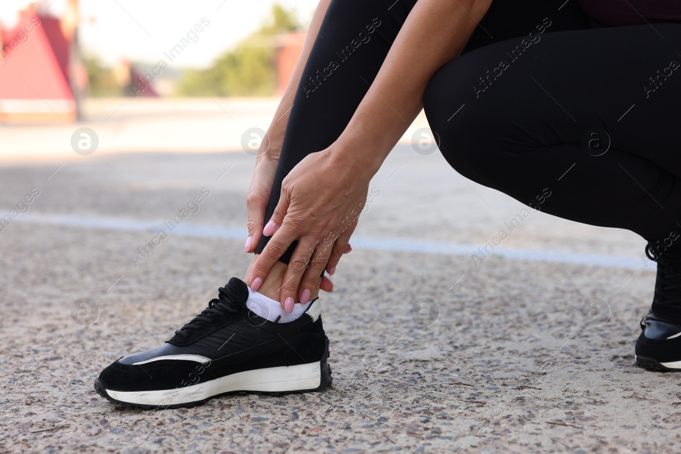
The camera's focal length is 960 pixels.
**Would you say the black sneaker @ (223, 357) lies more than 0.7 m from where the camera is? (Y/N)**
Y

